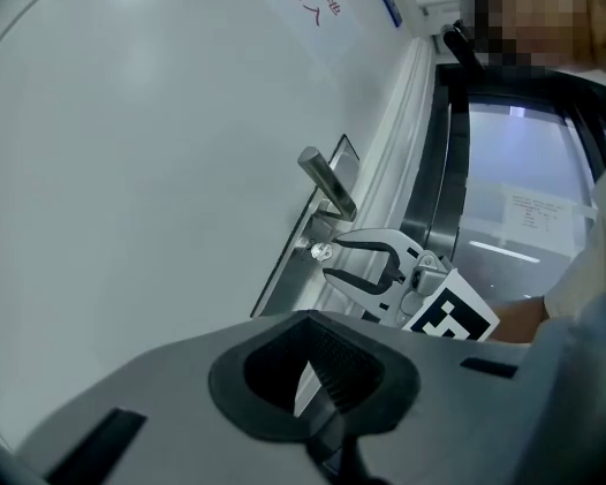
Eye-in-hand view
Is pixel column 369, row 358 more distant from the camera than 50 millimeters? Return JSON. Answer: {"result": true}
Need depth of pixel column 350, row 356 from the camera. Report lengths in mm. Return JSON. Answer: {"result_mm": 73}
Can you tell if pixel column 315, row 254 is more than 100 millimeters away from the camera? Return JSON. Answer: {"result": true}
